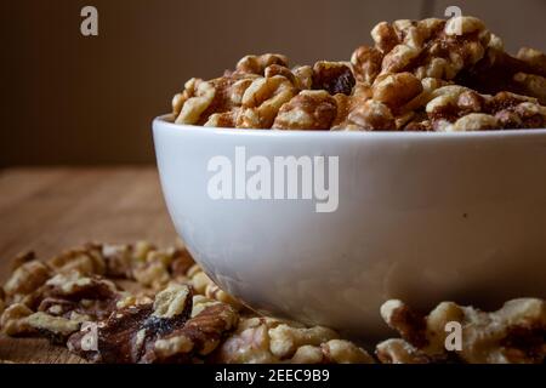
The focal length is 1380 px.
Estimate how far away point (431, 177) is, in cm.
28.7
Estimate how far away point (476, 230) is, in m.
0.29
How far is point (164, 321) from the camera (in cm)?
30.7
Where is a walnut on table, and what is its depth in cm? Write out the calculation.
Position in the image: (157, 331)
Opposite edges: (68, 346), (237, 317)
Size in pixels = sqrt((237 - 68)^2 + (346 - 317)^2) = 171 px
Physical size ≈ 3.8 cm
Depth = focal length * physical size / size in pixels = 1380 * 3.8 / 171 = 30.7 cm
